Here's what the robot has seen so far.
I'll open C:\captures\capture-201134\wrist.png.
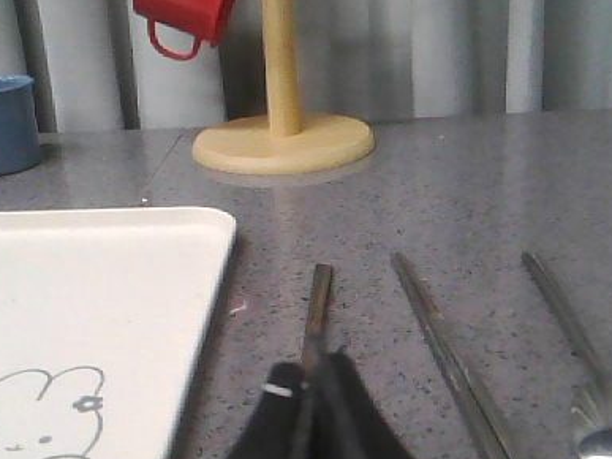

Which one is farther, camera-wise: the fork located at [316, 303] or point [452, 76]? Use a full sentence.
Comparing the fork located at [316, 303] with point [452, 76], the object at greater depth is point [452, 76].

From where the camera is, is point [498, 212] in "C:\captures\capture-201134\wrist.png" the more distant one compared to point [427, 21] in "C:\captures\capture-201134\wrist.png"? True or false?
false

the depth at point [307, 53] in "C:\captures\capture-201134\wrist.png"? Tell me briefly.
The distance between the lens and point [307, 53] in "C:\captures\capture-201134\wrist.png" is 70.5cm.

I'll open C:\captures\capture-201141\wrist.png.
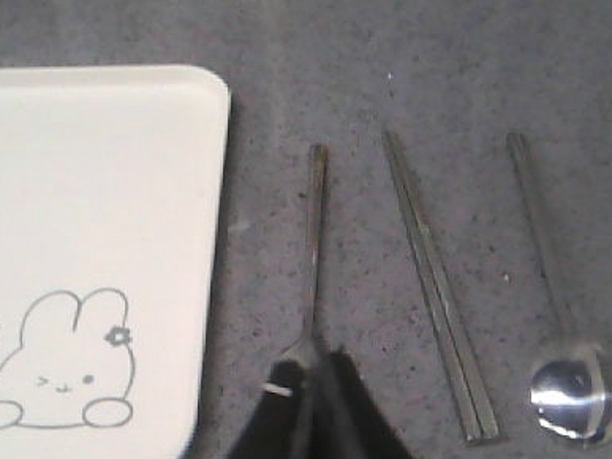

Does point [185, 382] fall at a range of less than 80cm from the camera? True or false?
true

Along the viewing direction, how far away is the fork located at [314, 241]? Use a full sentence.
From the viewpoint of this photo, the fork located at [314, 241] is 38.8cm away.

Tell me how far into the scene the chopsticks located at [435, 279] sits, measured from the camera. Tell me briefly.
The chopsticks located at [435, 279] are at a depth of 36.8cm.

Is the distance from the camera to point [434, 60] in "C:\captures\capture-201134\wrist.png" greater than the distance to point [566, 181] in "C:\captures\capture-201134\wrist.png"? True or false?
true

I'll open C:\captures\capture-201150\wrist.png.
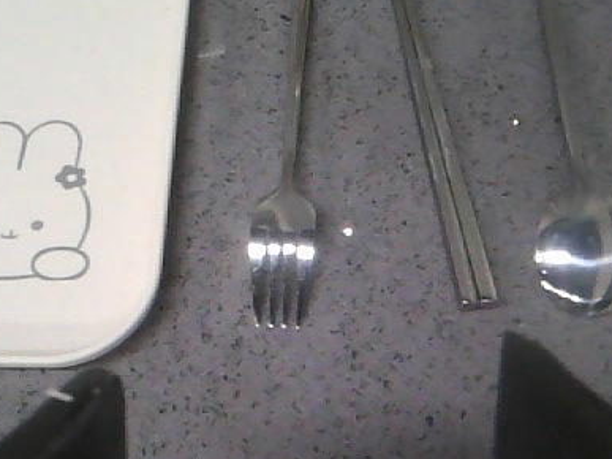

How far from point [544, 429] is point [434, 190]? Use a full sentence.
In the real scene, point [434, 190] and point [544, 429] are separated by 21.0cm, point to point.

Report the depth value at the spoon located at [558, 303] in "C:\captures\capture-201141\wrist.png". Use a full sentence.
The camera is separated from the spoon located at [558, 303] in "C:\captures\capture-201141\wrist.png" by 35.8cm.

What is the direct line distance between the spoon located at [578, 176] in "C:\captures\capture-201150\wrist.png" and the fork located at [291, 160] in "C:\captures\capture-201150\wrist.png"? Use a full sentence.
Measured point to point, the spoon located at [578, 176] in "C:\captures\capture-201150\wrist.png" and the fork located at [291, 160] in "C:\captures\capture-201150\wrist.png" are 11.3cm apart.

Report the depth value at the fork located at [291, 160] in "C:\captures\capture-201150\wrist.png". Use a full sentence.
The fork located at [291, 160] in "C:\captures\capture-201150\wrist.png" appears at a camera distance of 31.1cm.

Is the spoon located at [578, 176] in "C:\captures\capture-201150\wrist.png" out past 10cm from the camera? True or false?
true

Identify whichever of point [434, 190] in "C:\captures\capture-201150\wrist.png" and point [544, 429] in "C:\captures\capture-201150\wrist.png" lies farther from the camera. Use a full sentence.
Checking point [434, 190] in "C:\captures\capture-201150\wrist.png" against point [544, 429] in "C:\captures\capture-201150\wrist.png", the farther from the camera turns out to be point [434, 190] in "C:\captures\capture-201150\wrist.png".

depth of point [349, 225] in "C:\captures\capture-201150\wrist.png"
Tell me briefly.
Point [349, 225] in "C:\captures\capture-201150\wrist.png" has a depth from the camera of 29.9cm.

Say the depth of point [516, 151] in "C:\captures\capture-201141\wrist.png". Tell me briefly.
Looking through the camera, point [516, 151] in "C:\captures\capture-201141\wrist.png" is about 42.1cm away.

